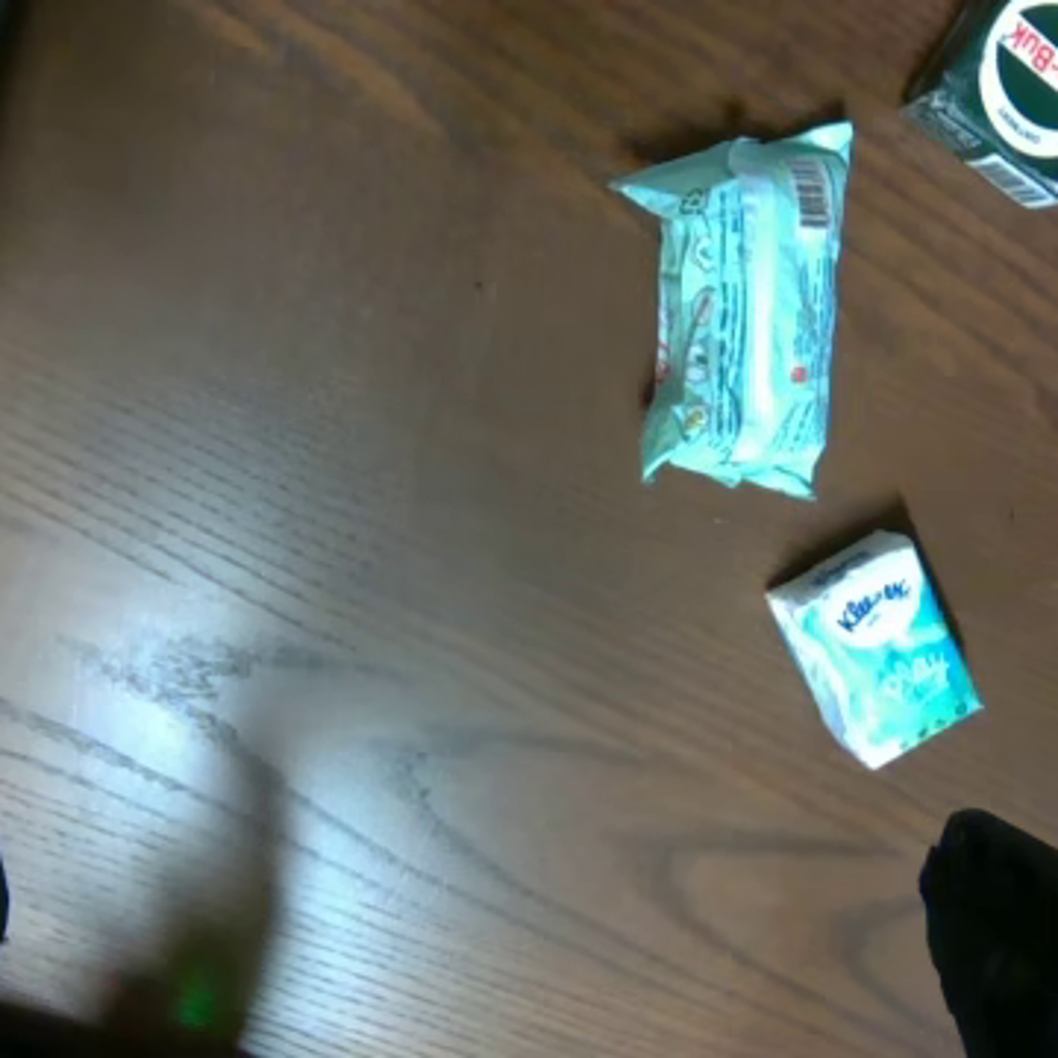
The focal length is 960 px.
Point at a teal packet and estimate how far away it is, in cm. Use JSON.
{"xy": [747, 201], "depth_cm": 29.9}
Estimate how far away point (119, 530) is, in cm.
34.3
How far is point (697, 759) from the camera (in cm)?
38.1
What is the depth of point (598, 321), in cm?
33.9
